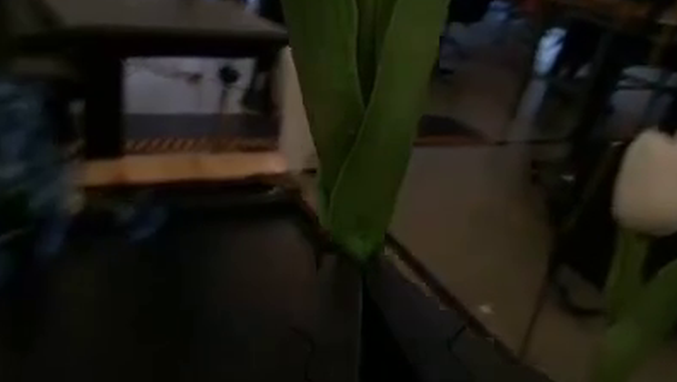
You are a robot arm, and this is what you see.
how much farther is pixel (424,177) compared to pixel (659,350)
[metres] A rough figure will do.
1.1 meters

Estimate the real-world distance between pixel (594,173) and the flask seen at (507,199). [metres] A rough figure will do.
I don't see the flask anywhere in the frame.

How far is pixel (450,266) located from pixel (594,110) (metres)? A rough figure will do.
1.5 meters

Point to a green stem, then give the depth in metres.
(364,95), 0.1 meters

